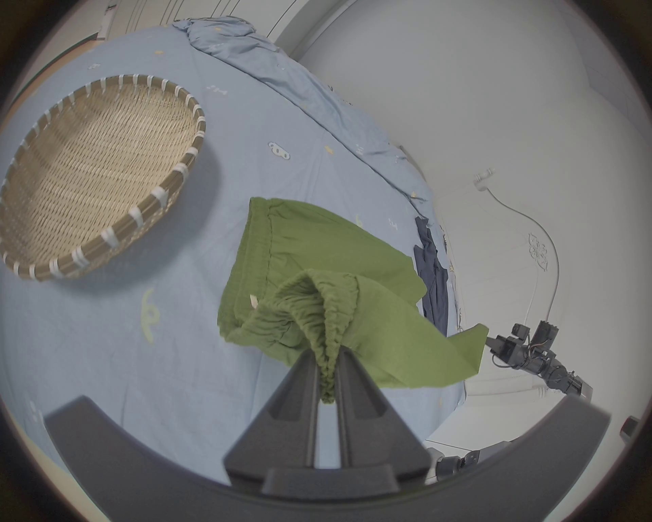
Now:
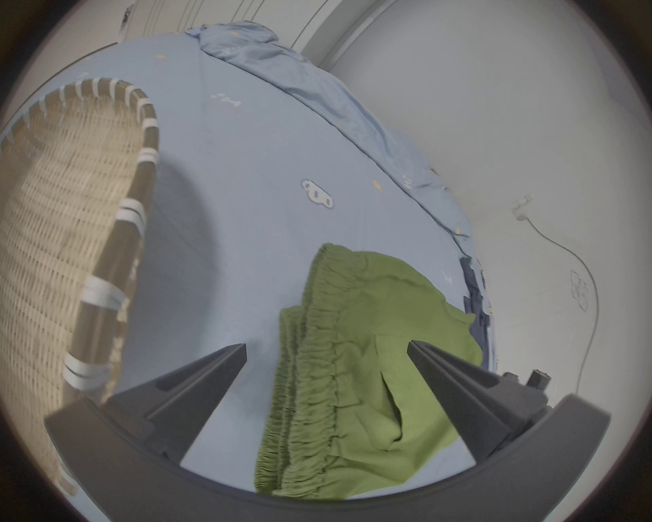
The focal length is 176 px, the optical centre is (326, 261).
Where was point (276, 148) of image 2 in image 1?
[252, 122]
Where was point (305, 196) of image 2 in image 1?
[270, 151]
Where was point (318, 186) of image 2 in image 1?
[279, 146]
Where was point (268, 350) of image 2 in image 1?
[243, 220]
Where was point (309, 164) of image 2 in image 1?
[274, 133]
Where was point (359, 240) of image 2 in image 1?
[306, 179]
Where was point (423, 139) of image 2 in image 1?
[393, 117]
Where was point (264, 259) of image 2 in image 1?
[243, 179]
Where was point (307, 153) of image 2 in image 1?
[273, 126]
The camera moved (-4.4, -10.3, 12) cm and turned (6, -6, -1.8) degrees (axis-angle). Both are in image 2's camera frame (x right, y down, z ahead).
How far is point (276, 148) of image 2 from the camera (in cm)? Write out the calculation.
Same point in image 1: (252, 122)
Lens distortion: too large to triangulate
Depth ≈ 21.3 cm
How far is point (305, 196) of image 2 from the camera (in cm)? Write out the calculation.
Same point in image 1: (270, 151)
Lens distortion: too large to triangulate
Depth ≈ 20.7 cm
